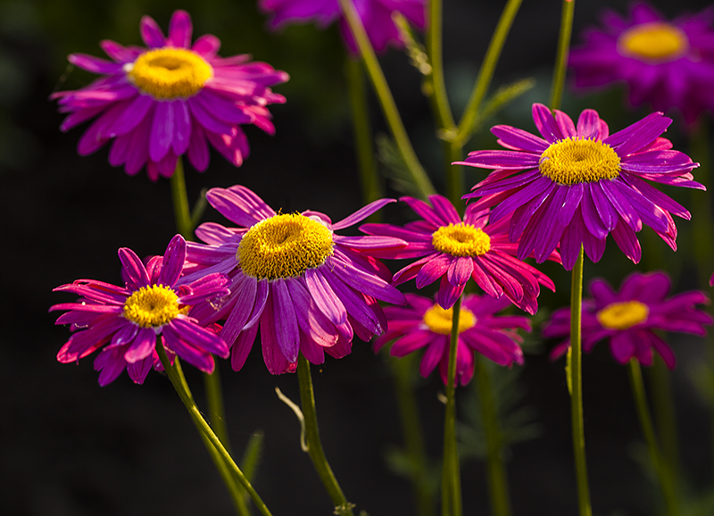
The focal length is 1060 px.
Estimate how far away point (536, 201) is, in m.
0.271
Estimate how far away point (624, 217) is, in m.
0.263
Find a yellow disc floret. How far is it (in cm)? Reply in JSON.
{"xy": [284, 246], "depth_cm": 28.3}
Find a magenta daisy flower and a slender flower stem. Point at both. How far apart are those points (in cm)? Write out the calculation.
Magenta daisy flower: pixel (582, 184), depth ≈ 27.3 cm
Slender flower stem: pixel (315, 438), depth ≈ 28.5 cm
Difference across the image ≈ 9.7 cm
Depth difference = 28.5 − 27.3 = 1.2 cm
Distance = √(difference across the image² + depth difference²) = √(9.7² + 1.2²) = 9.8 cm
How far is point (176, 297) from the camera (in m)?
0.268
